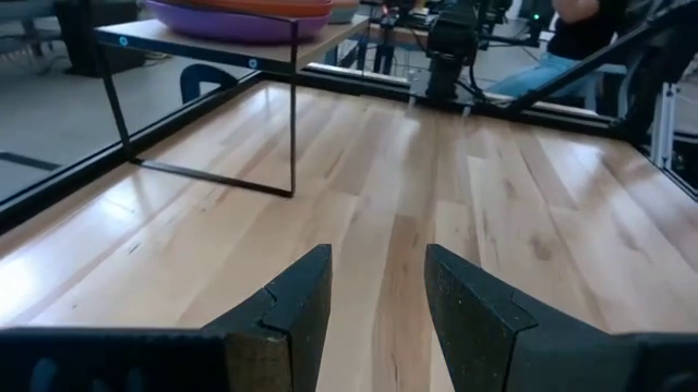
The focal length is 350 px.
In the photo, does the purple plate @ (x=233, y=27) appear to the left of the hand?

Yes.

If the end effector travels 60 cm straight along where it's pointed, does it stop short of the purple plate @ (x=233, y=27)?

No.

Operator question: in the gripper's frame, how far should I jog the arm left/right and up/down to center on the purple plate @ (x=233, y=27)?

11.6 cm to the left and 9.2 cm up.

